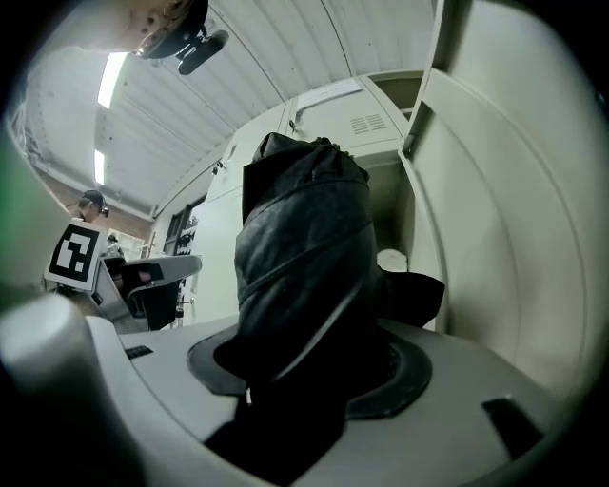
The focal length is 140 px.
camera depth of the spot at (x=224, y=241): 31.4 cm
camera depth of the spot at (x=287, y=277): 6.3 cm
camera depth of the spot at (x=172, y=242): 245.5 cm
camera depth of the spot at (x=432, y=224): 14.6 cm
